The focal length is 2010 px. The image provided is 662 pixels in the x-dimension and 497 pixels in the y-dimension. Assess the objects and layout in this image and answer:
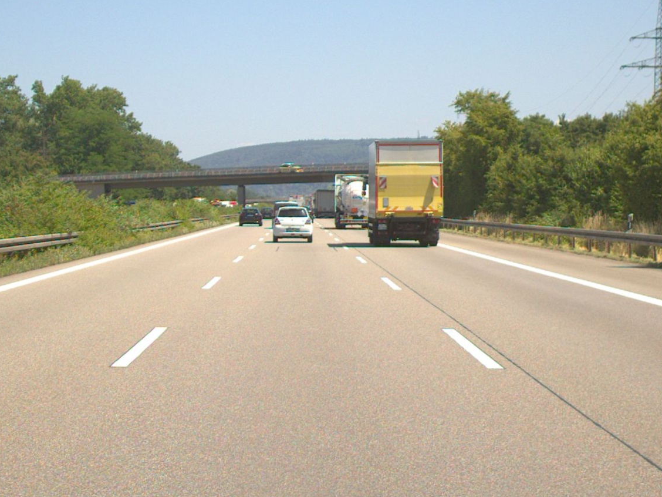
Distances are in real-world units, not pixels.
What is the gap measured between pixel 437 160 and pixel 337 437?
201 feet

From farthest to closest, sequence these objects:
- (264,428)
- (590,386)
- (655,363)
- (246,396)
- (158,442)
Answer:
(655,363)
(590,386)
(246,396)
(264,428)
(158,442)

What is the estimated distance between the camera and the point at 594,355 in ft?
66.7

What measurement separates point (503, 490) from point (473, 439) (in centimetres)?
236

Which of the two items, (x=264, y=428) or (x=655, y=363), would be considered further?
(x=655, y=363)

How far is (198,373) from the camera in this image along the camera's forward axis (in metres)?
18.1

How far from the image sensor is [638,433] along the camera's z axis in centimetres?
1351

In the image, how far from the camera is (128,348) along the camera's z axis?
20.8m

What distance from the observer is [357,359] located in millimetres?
19796

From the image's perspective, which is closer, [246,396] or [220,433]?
[220,433]

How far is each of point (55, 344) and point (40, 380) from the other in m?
4.52

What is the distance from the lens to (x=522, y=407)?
1516cm

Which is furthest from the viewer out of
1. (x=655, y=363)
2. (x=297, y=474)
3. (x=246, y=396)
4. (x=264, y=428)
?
(x=655, y=363)

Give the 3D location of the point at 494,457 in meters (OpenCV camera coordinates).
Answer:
(0.99, 1.26, 12.22)

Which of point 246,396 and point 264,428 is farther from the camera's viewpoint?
point 246,396

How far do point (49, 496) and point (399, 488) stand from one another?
1.86 meters

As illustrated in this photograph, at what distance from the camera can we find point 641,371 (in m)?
18.6

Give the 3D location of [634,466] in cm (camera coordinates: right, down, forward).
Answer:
(179, 127, 1188)

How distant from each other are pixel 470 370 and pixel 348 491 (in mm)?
7885

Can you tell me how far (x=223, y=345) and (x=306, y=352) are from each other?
1391 mm

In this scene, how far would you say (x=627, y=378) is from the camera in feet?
58.3

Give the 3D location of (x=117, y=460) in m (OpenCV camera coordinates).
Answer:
(-1.28, 1.26, 12.05)

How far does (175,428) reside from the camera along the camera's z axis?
13.8 meters
